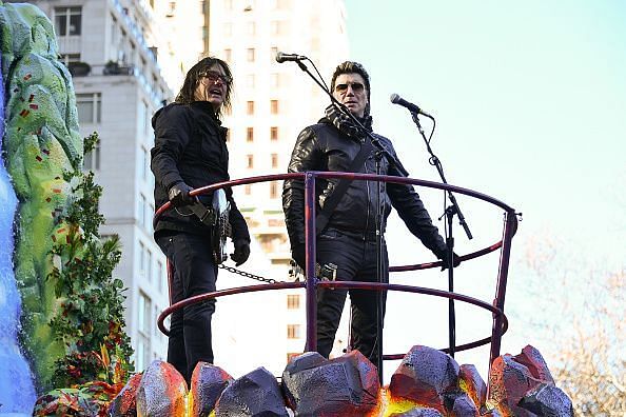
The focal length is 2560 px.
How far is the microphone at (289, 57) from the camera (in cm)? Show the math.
Edge pixels: (275, 57), (307, 57)
Physical size across the line of sight ≈ 15.7 cm
Apparent size = 307 - 275 = 32 px
Distance from the camera = focal length · physical size / apparent size = 2560 · 15.7 / 32 = 1256.0 cm
